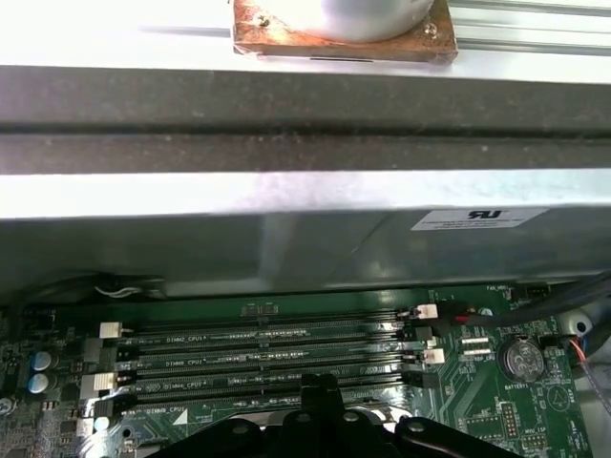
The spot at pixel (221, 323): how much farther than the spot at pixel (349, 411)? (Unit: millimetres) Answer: Approximately 73 millimetres
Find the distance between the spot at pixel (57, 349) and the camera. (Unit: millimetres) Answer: Approximately 168 millimetres
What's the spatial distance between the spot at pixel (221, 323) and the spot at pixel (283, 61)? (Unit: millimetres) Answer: Approximately 174 millimetres
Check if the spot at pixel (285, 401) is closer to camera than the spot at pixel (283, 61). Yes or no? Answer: Yes
